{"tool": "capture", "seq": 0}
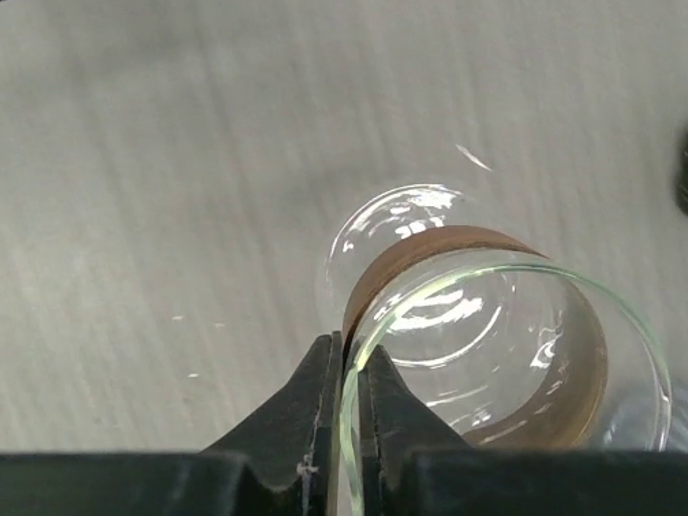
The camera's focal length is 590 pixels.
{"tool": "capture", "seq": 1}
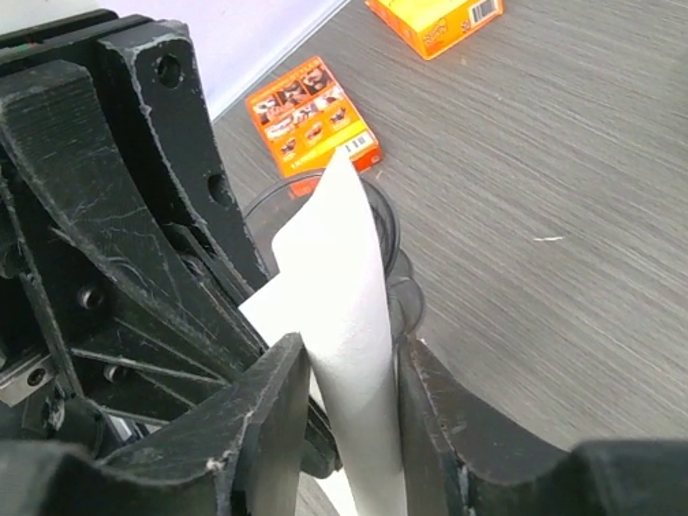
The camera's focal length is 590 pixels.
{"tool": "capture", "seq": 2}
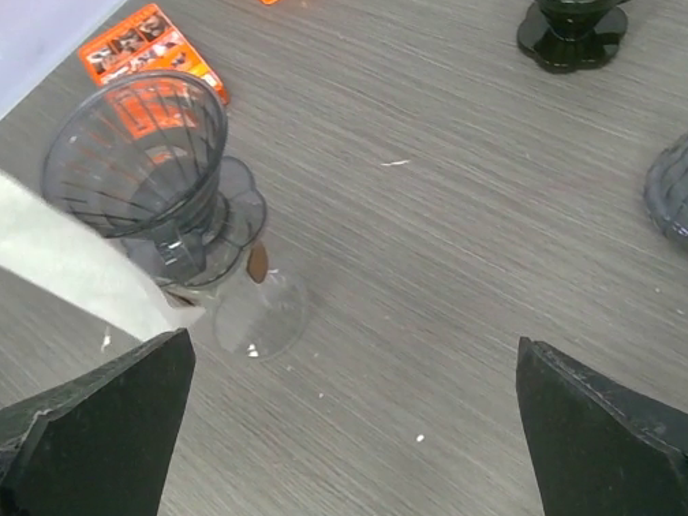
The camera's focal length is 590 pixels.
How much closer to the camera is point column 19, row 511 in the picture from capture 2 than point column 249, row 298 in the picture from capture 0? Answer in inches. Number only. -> 10.5
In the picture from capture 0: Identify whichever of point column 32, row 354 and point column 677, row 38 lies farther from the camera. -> point column 677, row 38
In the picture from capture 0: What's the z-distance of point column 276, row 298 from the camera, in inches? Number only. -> 13.7
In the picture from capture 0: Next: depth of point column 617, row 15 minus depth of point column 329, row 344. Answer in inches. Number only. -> 10.2
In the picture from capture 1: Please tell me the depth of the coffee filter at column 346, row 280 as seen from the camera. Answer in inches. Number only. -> 4.9
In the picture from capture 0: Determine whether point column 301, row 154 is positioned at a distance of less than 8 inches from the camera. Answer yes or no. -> no
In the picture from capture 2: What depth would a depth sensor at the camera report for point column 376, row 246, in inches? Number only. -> 19.4
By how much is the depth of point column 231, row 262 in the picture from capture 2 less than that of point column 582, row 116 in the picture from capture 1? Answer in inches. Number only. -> 9.0
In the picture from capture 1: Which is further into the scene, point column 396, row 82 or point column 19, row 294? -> point column 396, row 82
